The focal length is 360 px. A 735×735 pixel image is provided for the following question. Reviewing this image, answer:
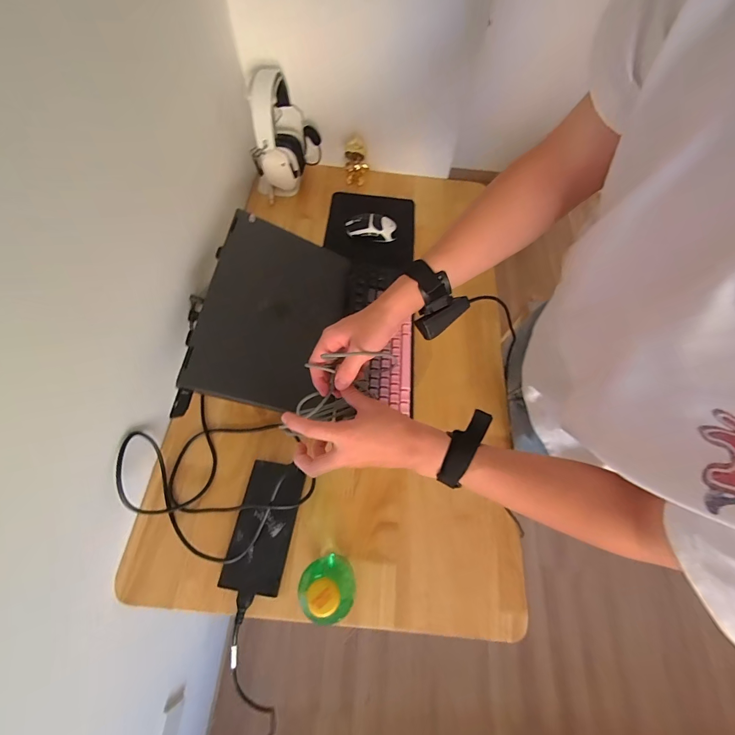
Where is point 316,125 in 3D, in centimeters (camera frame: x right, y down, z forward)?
(-12.9, -61.0, 89.9)

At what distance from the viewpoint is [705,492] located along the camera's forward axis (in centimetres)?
24.4

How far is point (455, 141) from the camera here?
97.2 centimetres

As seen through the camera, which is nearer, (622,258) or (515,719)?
(622,258)

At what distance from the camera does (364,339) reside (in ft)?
1.358

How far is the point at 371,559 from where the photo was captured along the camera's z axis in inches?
21.50

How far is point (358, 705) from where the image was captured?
1216 mm

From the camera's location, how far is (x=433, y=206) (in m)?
0.925

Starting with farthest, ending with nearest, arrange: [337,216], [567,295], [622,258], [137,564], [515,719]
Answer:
[515,719] → [337,216] → [137,564] → [567,295] → [622,258]

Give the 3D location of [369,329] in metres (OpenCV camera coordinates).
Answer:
(0.002, -0.045, 0.415)

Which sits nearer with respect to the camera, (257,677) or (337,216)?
(337,216)

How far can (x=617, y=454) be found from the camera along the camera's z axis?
322 mm

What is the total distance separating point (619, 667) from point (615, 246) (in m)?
1.710

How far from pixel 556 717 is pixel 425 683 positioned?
423 millimetres

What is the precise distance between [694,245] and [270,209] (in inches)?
33.79

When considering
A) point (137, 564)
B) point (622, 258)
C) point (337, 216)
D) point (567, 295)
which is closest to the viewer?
point (622, 258)

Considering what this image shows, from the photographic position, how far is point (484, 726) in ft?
3.825

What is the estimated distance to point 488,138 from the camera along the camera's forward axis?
1013 millimetres

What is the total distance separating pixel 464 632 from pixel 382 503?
0.210m

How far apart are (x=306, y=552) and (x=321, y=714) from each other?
3.571ft

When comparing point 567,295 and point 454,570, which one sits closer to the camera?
point 567,295

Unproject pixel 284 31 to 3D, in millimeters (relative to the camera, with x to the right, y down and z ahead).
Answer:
(-163, -662, 701)

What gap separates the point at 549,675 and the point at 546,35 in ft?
6.325
